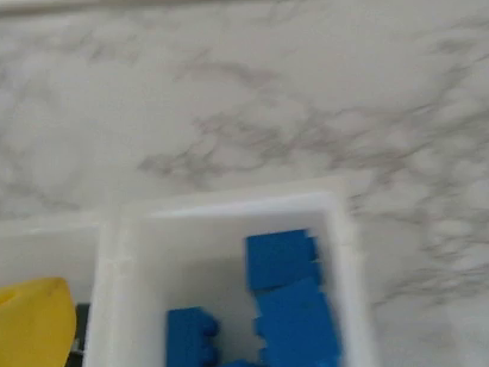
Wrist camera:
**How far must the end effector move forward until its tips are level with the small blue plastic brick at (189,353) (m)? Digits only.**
0.107

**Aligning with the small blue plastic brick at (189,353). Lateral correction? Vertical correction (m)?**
0.055 left, 0.146 down

